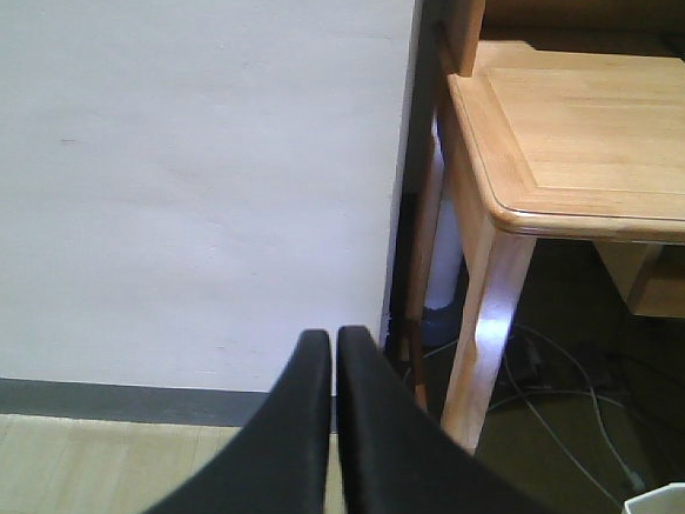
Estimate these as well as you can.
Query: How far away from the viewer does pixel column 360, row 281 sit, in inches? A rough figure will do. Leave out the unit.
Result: 37
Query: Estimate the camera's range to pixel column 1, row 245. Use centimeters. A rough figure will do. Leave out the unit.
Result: 90
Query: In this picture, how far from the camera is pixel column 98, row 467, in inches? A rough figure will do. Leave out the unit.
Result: 42
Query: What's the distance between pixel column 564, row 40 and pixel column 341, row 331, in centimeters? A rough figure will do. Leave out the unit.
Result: 85
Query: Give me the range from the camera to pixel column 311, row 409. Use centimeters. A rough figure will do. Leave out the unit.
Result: 9
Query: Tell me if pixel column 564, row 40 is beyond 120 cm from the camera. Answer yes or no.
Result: no
